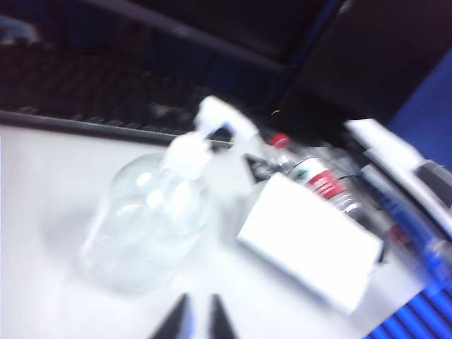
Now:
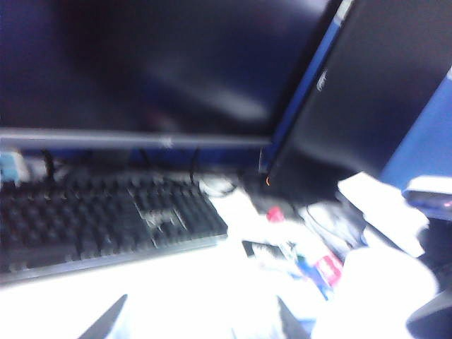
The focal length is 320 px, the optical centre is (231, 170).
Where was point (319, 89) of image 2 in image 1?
[342, 14]
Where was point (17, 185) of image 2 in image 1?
[30, 45]
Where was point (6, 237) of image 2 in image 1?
[18, 80]
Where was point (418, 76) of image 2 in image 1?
[442, 20]
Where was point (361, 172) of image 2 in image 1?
[369, 118]
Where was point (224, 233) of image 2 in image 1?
[230, 141]
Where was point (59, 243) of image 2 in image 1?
[70, 99]
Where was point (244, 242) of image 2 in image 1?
[246, 155]
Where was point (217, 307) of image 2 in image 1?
[215, 196]
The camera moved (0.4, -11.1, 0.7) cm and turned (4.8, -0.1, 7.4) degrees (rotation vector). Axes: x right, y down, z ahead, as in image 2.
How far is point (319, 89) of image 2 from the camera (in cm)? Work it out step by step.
Match in image 1: (342, 14)
Lens distortion: small
Corrected for the turn = (342, 14) rotated by (-4.8, 0.1, -7.4) degrees = (320, 33)
Parallax in y = 33 - 89 = -56 px
Pixels from centre = 33 - 170 = -137 px
Depth = (focal length * move down - pixels from centre * move ahead) / parallax = (320 * (-11.1) - (-137) * 0.7) / (-56) = (-3552 - (-95.9)) / (-56) = -3456.1 / (-56) = 61.7 cm
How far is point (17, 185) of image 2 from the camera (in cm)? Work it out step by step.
Match in image 1: (30, 45)
Lens distortion: small
Corrected for the turn = (30, 45) rotated by (-4.8, 0.1, -7.4) degrees = (23, 101)
Parallax in y = 101 - 185 = -84 px
Pixels from centre = 101 - 170 = -69 px
Depth = (focal length * move down - pixels from centre * move ahead) / parallax = (320 * (-11.1) - (-69) * 0.7) / (-84) = (-3552 - (-48.3)) / (-84) = -3503.7 / (-84) = 41.7 cm
